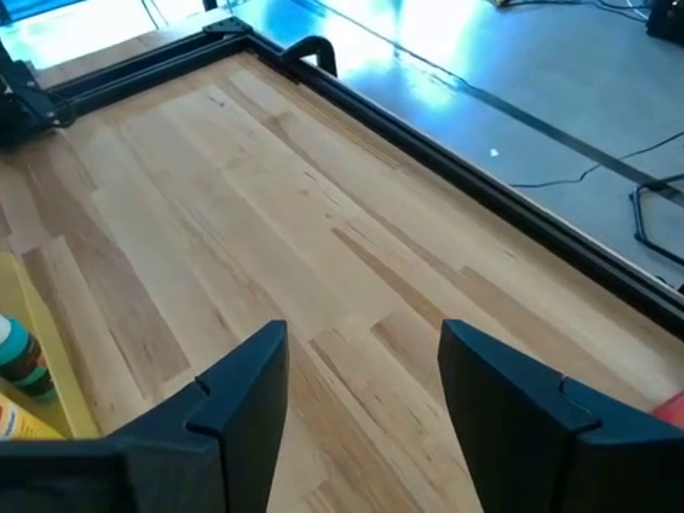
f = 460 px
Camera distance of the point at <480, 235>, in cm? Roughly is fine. About 45cm
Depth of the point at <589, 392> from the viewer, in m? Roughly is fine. About 0.07m
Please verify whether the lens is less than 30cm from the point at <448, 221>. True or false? False
